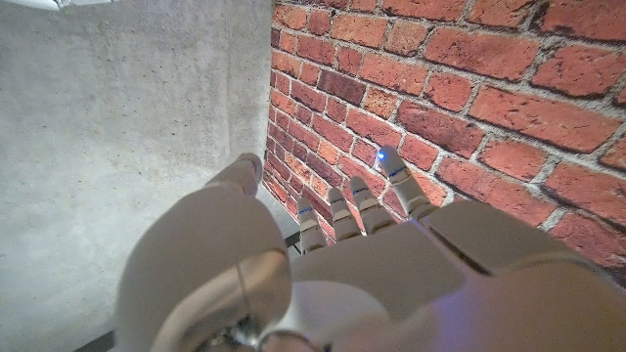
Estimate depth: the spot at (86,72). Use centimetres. Roughly 64.8 cm from the viewpoint.
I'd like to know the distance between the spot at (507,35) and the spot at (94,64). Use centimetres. ~102.4 cm
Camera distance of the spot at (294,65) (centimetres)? Around 81.9 cm.
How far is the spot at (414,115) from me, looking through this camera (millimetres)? Maybe 528 mm.
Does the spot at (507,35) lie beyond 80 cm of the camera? no
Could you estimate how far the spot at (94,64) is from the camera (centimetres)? 64.9 cm, roughly.
